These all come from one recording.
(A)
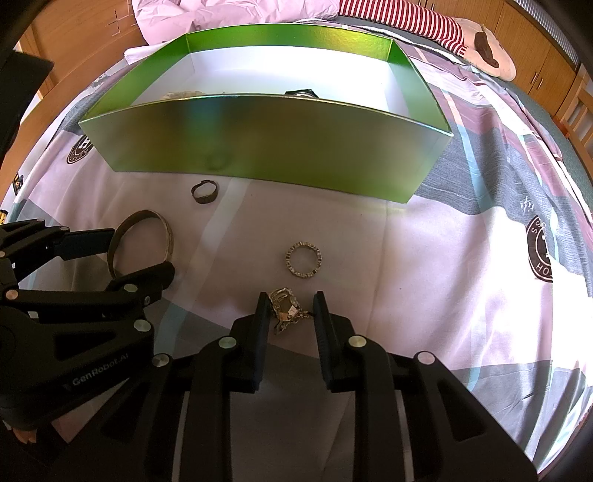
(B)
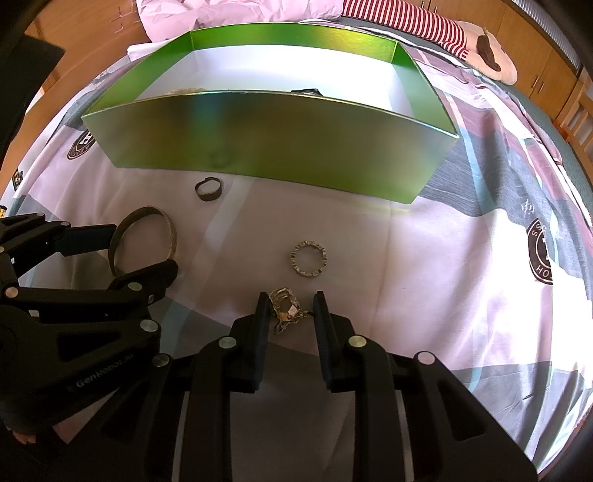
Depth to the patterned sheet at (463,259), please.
The range from the camera to the patterned sheet at (463,259) is 14 cm.

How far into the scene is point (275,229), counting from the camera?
The picture puts point (275,229) at a depth of 14 cm.

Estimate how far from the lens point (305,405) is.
Point (305,405) appears at a camera distance of 10 cm.

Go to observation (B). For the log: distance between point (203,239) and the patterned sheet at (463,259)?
The vector from point (203,239) to the patterned sheet at (463,259) has a length of 19 cm.

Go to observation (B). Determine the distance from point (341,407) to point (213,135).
The 3D distance between point (341,407) and point (213,135) comes to 18 cm.

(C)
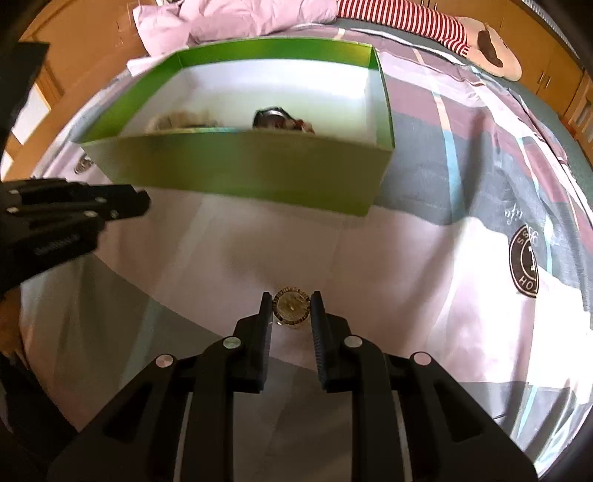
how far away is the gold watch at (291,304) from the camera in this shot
The camera is separated from the gold watch at (291,304) by 13 cm.

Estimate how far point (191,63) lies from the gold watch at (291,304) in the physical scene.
Measured in 3D, the distance from the gold watch at (291,304) to point (191,63) is 35 cm.

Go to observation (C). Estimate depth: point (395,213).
By my estimate, point (395,213) is 17 cm from the camera.

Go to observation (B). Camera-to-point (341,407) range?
Point (341,407) is at a depth of 10 cm.

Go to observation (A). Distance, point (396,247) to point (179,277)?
The vector from point (396,247) to point (179,277) has a length of 14 cm.

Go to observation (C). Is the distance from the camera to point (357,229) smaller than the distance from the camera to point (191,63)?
Yes.

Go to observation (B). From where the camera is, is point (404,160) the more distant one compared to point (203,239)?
No.

